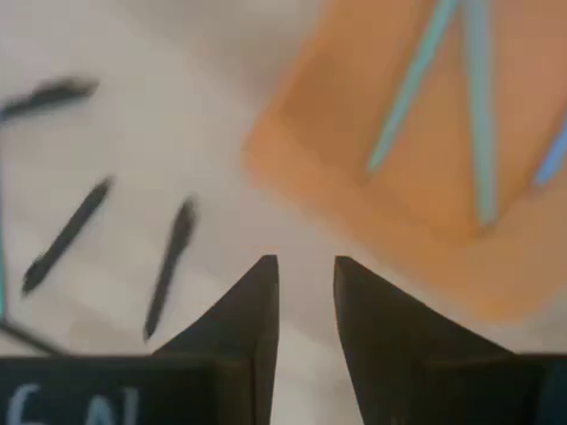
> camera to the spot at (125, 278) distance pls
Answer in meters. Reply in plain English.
Estimated at 0.319 m.
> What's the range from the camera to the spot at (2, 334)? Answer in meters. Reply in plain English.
0.368 m.
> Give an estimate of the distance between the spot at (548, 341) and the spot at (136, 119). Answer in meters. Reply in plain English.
Approximately 0.354 m.
